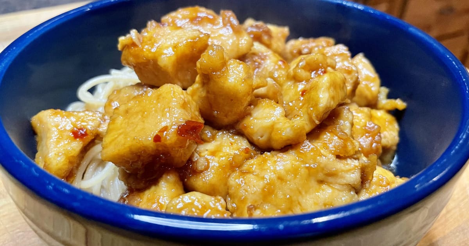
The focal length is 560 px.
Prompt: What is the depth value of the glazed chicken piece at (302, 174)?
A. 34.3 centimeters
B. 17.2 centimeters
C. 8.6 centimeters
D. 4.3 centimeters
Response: B. 17.2 centimeters

